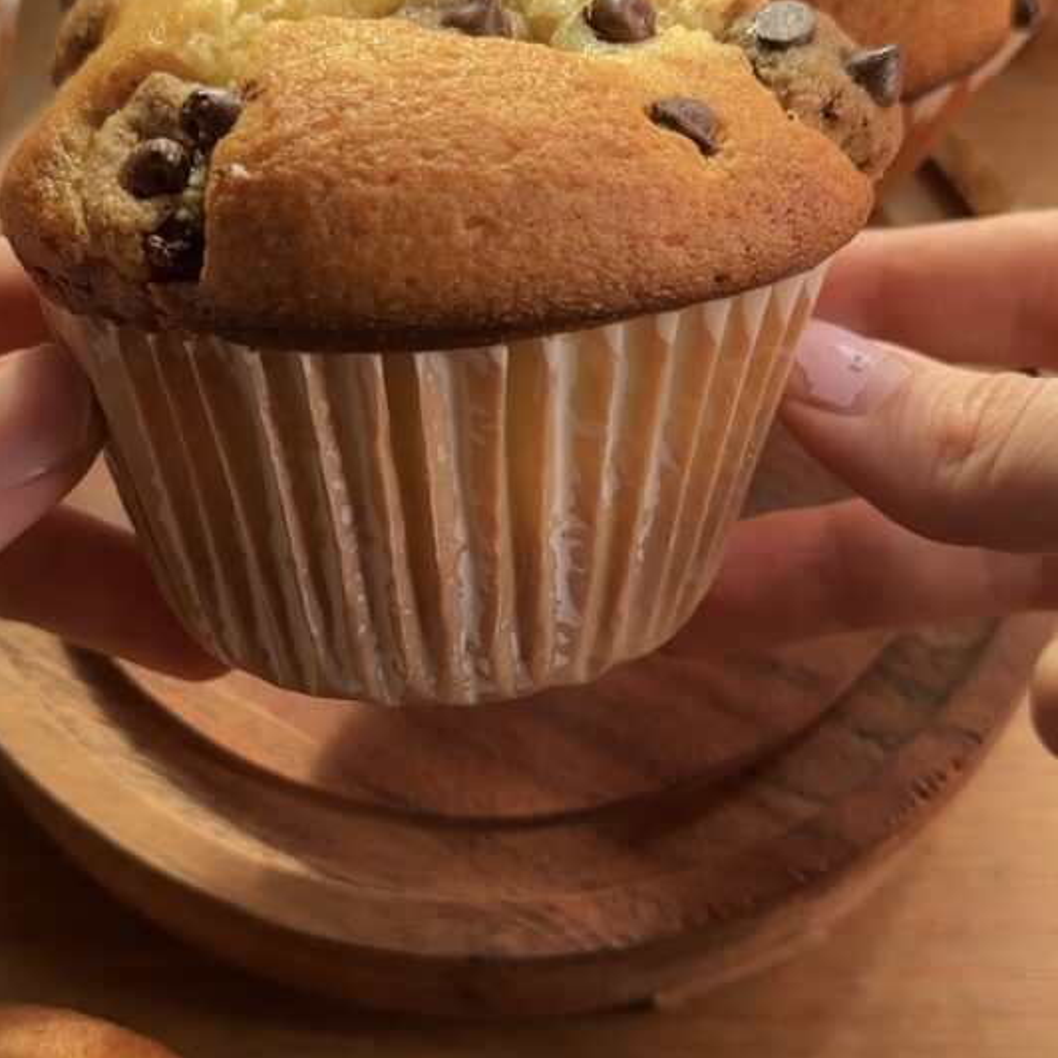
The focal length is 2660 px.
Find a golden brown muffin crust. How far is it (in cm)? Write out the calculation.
Position in the image: (448, 140)
Endpoints: (10, 164), (893, 108)
Span in the image = sqrt((893 - 10)^2 + (164 - 108)^2) = 885 px
Real span ≈ 7.8 cm
Depth = focal length * real span / span in the image = 2660 * 7.8 / 885 = 23.4 cm
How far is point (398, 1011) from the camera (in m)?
0.297
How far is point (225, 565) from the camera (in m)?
0.272
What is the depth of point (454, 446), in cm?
25.0
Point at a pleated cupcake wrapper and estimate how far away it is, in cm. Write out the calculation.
Position in the image: (442, 490)
Endpoints: (132, 514), (752, 466)
Span in the image = sqrt((752 - 132)^2 + (514 - 466)^2) = 622 px
Real span ≈ 6.1 cm
Depth = focal length * real span / span in the image = 2660 * 6.1 / 622 = 26.1 cm
